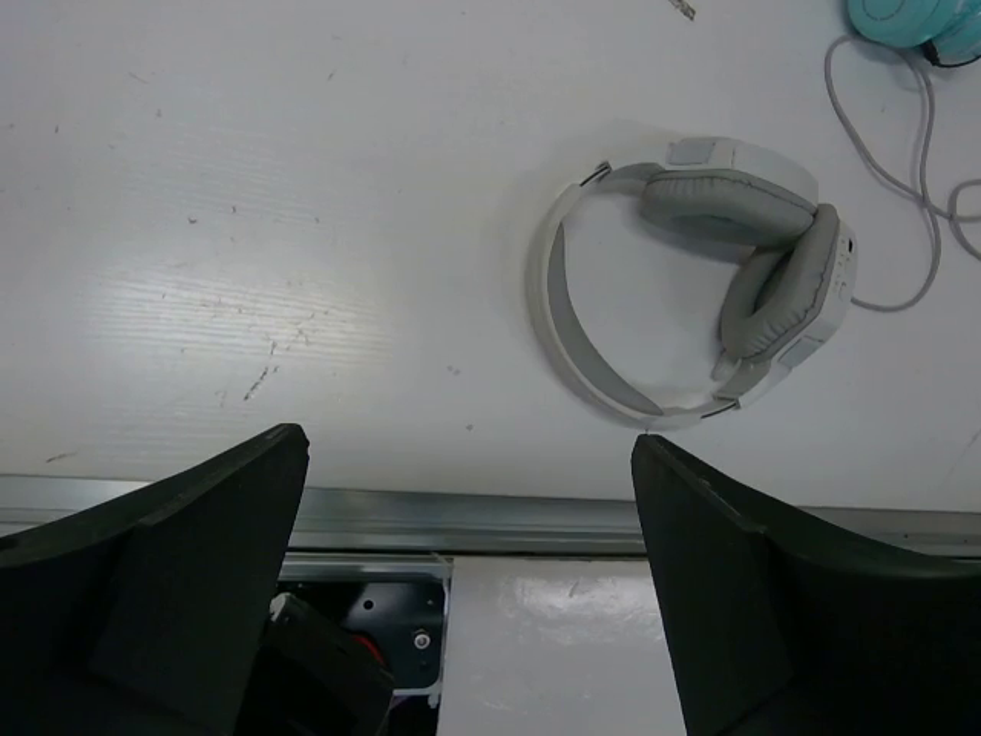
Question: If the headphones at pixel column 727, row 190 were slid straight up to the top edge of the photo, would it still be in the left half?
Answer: No.

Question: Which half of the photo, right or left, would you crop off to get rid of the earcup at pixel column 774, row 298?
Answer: Right.

